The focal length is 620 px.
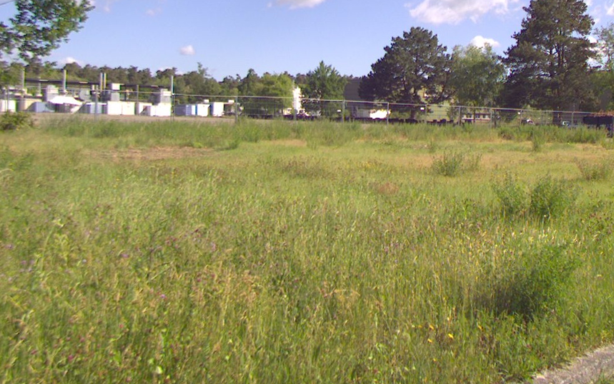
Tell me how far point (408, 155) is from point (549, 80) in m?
63.6

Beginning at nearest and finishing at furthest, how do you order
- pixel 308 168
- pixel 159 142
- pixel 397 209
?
pixel 397 209, pixel 308 168, pixel 159 142

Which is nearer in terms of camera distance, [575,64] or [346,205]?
[346,205]

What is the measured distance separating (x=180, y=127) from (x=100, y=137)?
5061 millimetres

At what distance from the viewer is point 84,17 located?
23107 millimetres

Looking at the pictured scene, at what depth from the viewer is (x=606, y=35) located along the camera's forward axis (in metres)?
74.5

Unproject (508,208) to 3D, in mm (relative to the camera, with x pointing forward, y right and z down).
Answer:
(7394, 2446, 193)

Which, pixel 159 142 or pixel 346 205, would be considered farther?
pixel 159 142

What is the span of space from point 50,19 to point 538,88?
212ft

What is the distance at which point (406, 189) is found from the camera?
32.8 feet

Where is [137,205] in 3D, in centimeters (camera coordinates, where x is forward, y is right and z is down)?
(622, -162, 10)

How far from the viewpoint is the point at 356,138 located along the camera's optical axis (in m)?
26.4

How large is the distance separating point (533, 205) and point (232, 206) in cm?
362

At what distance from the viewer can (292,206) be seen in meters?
6.74

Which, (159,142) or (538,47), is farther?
(538,47)

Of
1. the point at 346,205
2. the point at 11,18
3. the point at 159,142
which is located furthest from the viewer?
the point at 11,18

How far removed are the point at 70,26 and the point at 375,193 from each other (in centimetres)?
1755

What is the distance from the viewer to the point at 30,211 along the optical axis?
5.40 m

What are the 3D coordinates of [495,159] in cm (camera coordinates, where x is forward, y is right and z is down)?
(1824, 569, -92)

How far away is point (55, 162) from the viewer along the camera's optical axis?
463 inches

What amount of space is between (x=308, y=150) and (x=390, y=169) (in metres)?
4.75

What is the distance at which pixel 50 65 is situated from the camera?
23483 millimetres

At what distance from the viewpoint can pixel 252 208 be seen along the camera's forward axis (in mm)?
6740
